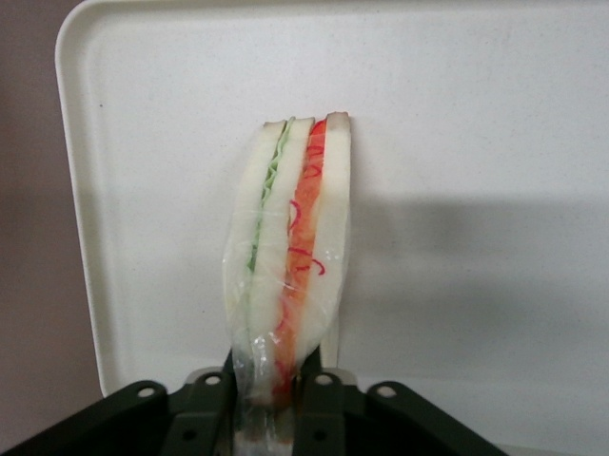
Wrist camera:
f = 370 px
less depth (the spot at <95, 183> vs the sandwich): sandwich
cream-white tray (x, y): <476, 142>
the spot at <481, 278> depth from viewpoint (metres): 0.202
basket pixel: no basket in this image
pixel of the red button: not in the image
